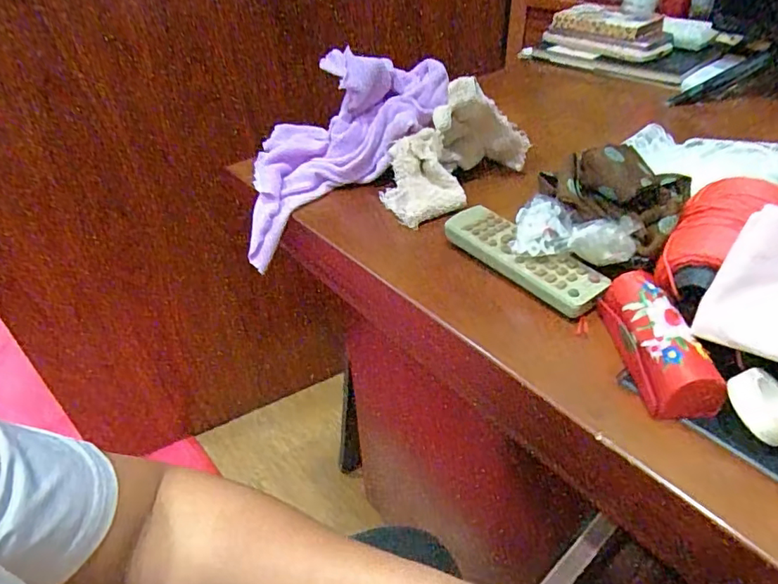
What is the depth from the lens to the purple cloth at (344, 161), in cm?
47.2
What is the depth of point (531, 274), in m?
0.358
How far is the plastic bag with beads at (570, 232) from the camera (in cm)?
35.0
